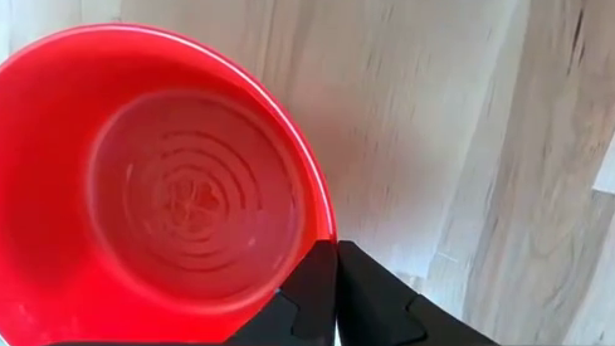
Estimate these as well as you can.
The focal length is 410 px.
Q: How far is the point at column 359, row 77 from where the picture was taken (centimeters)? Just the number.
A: 14.9
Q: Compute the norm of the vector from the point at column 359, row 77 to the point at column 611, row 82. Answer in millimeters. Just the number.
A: 85
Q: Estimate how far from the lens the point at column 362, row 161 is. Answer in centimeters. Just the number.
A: 15.4
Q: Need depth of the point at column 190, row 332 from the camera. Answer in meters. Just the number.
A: 0.145
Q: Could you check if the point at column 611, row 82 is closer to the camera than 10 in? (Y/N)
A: Y.
